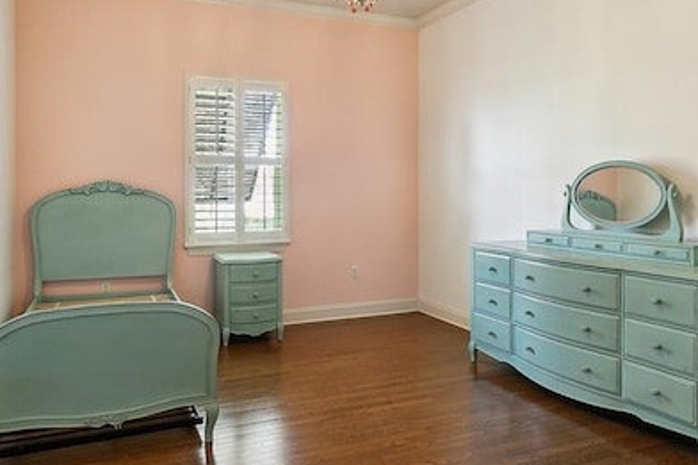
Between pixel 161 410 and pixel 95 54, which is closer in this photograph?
pixel 161 410

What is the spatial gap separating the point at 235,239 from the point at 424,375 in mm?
2045

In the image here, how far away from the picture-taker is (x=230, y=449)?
259 cm

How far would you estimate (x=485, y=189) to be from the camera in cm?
465

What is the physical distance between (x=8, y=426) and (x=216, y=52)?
3372 mm

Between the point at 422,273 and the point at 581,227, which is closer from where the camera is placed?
the point at 581,227

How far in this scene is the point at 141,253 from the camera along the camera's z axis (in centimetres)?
420

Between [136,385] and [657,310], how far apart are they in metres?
2.59

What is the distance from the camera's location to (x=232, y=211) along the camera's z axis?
15.4 feet

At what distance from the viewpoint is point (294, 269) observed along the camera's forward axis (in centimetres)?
497

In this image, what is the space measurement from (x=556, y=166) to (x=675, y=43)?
42.8 inches

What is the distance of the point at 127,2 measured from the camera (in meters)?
4.13

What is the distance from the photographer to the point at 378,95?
5.24 metres

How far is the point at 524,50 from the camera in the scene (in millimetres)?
4174

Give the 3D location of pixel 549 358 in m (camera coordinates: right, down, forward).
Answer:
(1.20, 0.76, 3.36)

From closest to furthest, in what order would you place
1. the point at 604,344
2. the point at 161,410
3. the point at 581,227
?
1. the point at 161,410
2. the point at 604,344
3. the point at 581,227

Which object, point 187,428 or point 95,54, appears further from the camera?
point 95,54

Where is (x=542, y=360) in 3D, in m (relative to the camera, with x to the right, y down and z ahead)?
(1.17, 0.78, 3.40)

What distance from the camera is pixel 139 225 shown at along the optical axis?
419 centimetres

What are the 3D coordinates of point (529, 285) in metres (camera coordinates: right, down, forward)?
(1.14, 0.33, 3.49)

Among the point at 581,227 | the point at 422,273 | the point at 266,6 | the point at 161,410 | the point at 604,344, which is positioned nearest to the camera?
the point at 161,410

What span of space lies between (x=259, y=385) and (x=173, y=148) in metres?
2.19

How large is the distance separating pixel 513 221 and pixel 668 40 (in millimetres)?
1663
